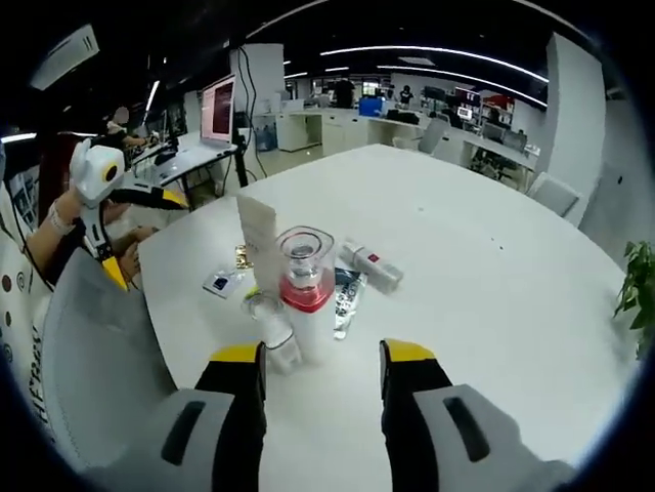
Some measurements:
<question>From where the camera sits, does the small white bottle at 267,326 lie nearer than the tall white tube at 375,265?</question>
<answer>yep</answer>
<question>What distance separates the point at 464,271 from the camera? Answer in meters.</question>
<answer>I'd estimate 0.332 m.</answer>
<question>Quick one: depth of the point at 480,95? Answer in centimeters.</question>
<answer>The camera is 272.9 cm from the point at 480,95.</answer>
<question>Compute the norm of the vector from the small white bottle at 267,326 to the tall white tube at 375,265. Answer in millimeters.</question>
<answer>It's about 207 mm.</answer>
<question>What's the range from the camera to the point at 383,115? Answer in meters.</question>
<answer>It's roughly 2.307 m from the lens.</answer>
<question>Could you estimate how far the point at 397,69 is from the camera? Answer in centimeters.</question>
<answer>It's 384.1 cm away.</answer>
